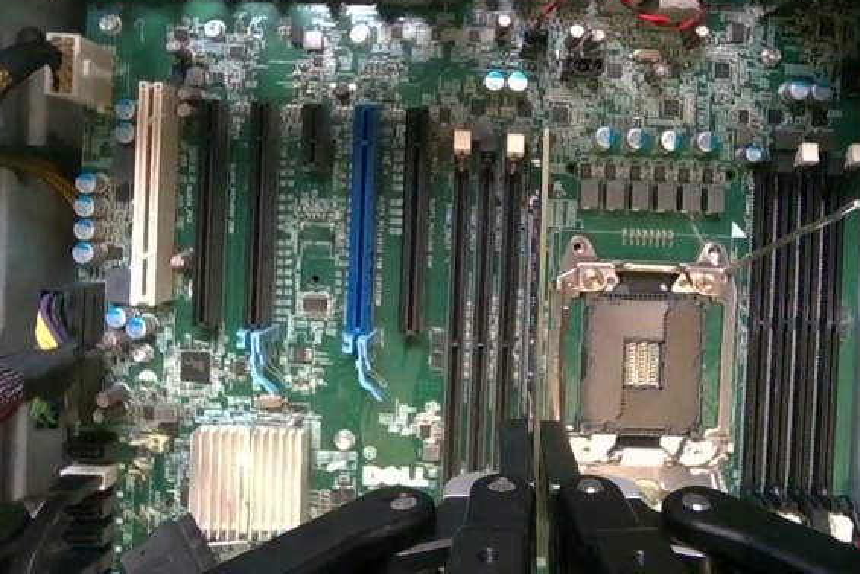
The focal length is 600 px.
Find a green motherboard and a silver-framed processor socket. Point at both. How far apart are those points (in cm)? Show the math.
Green motherboard: at (426, 72), depth ≈ 24.6 cm
Silver-framed processor socket: at (637, 361), depth ≈ 24.8 cm
Offset in the image plane ≈ 14.7 cm
Depth offset = 24.8 - 24.6 = 0.2 cm
Total distance = √(offset in the image plane² + depth offset²) = √(14.7² + 0.2²) = 14.7 cm
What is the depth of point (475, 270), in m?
0.245
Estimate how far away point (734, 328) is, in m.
0.249
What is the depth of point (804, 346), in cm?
24.4
